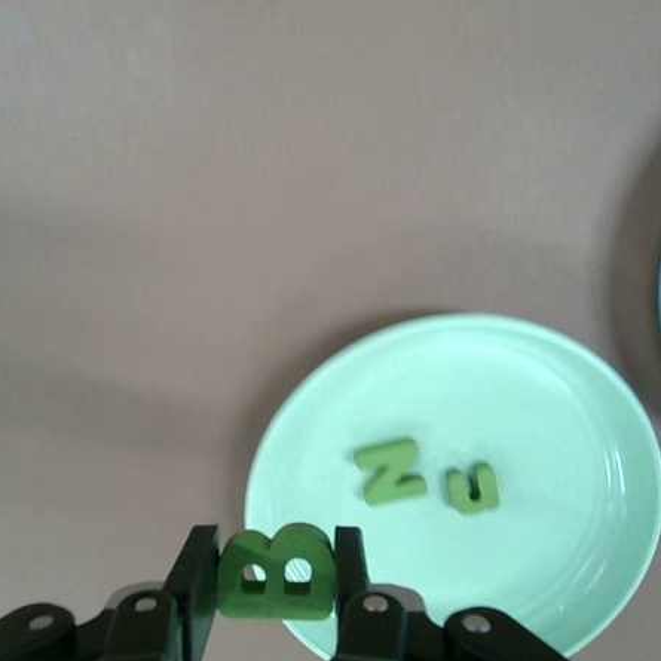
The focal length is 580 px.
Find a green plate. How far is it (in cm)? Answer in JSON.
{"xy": [499, 392], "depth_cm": 27.8}
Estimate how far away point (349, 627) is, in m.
0.110
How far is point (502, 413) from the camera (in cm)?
28.1
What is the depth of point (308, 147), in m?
0.256
